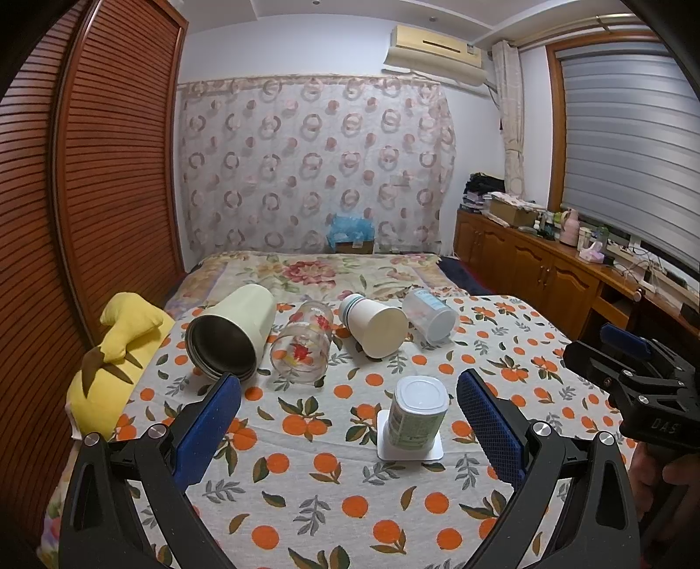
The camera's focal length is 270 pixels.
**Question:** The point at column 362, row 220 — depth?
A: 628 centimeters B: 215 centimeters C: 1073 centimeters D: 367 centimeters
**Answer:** B: 215 centimeters

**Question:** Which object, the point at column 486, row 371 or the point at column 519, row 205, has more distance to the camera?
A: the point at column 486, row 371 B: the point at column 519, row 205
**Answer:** B: the point at column 519, row 205

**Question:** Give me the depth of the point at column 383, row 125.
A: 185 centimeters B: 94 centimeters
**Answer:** A: 185 centimeters

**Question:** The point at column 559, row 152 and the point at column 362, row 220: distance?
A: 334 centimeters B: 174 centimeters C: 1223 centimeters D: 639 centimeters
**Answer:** B: 174 centimeters

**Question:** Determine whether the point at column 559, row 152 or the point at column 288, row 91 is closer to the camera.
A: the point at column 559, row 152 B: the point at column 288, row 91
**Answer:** A: the point at column 559, row 152

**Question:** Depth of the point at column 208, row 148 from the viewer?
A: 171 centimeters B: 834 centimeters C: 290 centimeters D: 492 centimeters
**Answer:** A: 171 centimeters

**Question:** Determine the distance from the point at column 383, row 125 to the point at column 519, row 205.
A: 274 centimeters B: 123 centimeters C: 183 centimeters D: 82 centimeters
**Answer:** B: 123 centimeters

